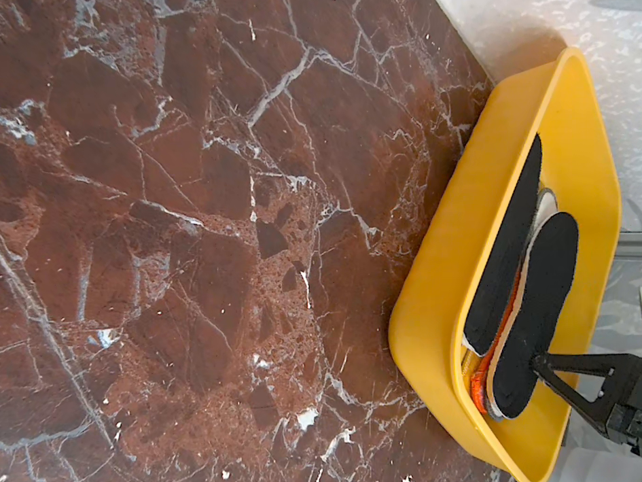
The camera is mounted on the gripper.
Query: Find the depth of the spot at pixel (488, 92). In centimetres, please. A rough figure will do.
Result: ~54 centimetres
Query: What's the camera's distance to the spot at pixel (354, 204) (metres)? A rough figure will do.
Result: ~0.38 metres
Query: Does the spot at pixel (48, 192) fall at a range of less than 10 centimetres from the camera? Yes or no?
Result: No
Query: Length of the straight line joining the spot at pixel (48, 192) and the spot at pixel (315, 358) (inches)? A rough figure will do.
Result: ~9 inches
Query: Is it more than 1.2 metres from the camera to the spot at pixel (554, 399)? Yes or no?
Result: No
